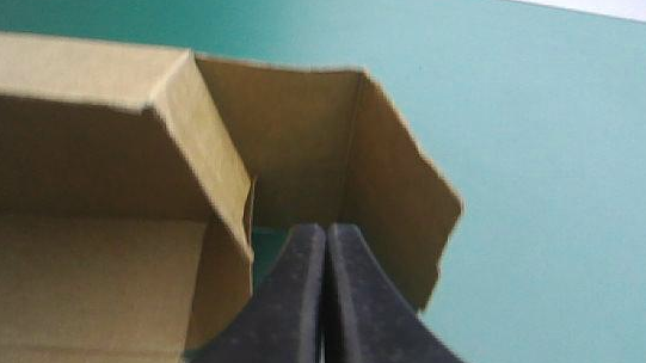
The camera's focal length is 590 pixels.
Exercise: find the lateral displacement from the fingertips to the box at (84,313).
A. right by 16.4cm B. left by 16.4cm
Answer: B. left by 16.4cm
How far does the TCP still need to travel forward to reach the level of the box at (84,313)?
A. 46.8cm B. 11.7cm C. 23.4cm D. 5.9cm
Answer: C. 23.4cm
